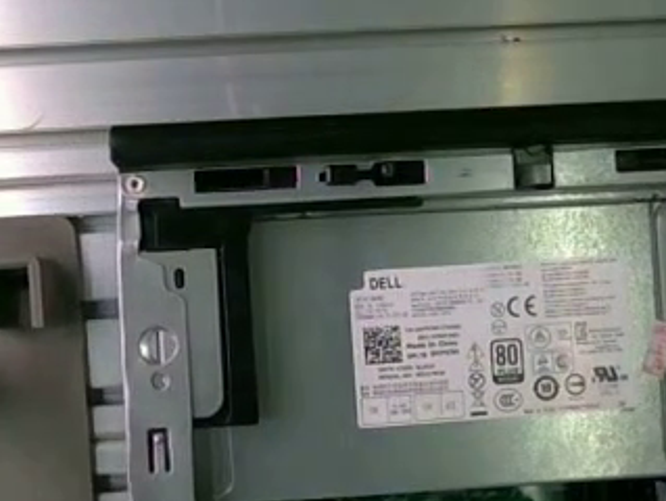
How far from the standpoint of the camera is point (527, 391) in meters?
0.234

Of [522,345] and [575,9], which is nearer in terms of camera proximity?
[522,345]

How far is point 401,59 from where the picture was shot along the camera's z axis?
0.397 meters

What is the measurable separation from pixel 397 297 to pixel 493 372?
0.034 meters

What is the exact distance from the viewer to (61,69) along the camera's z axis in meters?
0.372

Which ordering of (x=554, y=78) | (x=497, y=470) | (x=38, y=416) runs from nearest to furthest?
1. (x=497, y=470)
2. (x=38, y=416)
3. (x=554, y=78)

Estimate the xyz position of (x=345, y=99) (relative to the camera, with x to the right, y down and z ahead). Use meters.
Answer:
(0.005, -0.071, 0.392)

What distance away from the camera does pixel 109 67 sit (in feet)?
1.231

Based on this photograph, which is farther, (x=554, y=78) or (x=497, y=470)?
(x=554, y=78)

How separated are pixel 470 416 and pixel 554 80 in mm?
227

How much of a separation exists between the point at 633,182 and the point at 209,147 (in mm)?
113

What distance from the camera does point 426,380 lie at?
230mm

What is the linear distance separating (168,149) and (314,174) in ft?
0.127

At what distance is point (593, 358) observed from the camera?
237 mm

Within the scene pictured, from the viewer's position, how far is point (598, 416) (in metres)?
0.237

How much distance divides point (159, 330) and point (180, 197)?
0.115 ft

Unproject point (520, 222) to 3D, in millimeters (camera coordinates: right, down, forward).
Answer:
(51, -8, 235)

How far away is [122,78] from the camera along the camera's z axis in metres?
0.376

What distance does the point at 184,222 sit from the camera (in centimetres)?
21.1

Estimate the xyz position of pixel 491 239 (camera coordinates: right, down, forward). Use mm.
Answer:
(43, -3, 234)

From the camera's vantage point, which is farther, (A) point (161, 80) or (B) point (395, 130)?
(A) point (161, 80)

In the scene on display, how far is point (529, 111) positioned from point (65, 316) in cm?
22.9

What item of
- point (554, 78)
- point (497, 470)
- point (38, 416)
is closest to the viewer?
point (497, 470)
